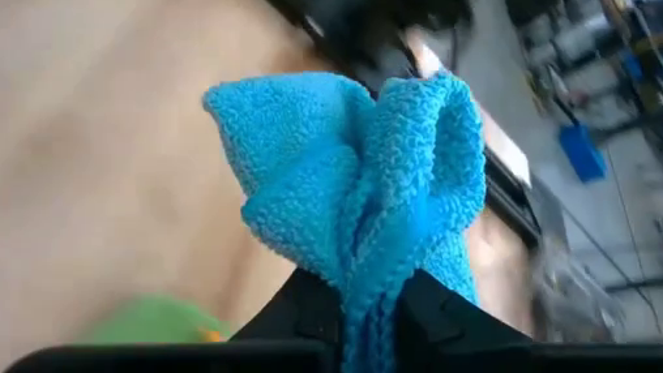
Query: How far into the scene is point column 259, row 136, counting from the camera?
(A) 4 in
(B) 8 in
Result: A
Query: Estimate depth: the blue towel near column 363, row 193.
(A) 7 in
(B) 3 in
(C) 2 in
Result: B
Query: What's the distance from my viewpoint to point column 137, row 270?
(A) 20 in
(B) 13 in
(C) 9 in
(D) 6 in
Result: C
